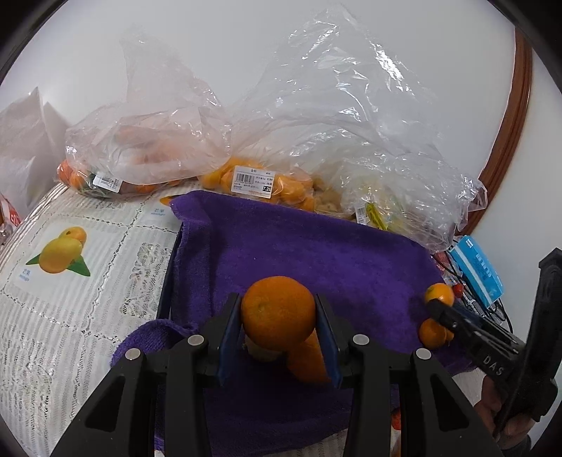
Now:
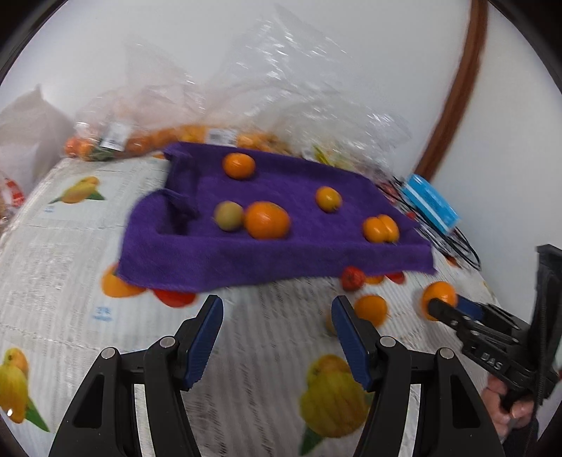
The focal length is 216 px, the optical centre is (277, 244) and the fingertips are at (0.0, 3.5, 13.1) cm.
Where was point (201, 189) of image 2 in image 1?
[221, 275]
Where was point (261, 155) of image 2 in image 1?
[304, 216]
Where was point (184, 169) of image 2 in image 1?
[196, 250]
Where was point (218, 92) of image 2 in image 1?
[252, 123]
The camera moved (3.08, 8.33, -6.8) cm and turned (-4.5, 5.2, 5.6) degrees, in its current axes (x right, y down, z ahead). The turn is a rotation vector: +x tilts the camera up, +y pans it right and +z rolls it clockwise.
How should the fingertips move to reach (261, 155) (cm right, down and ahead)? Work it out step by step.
Same point in image 1: (304, 216)
Lens distortion: too large to triangulate
Estimated depth ≈ 30.7 cm
Right of the camera ≈ -2.4 cm
Down from the camera ≈ -13.4 cm
From the fingertips = (right, down, depth) - fingertips = (-2.4, -13.4, 30.7) - (0.0, 3.5, 13.1) = (-2.4, -16.9, 17.6) cm
Would the fingertips close on that exact spot? no
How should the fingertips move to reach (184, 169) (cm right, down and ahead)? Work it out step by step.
Same point in image 1: (196, 250)
Lens distortion: too large to triangulate
Estimated depth ≈ 22.2 cm
Right of the camera ≈ -10.7 cm
Down from the camera ≈ -8.5 cm
From the fingertips = (right, down, depth) - fingertips = (-10.7, -8.5, 22.2) - (0.0, 3.5, 13.1) = (-10.7, -12.0, 9.1) cm
Would the fingertips close on that exact spot? no
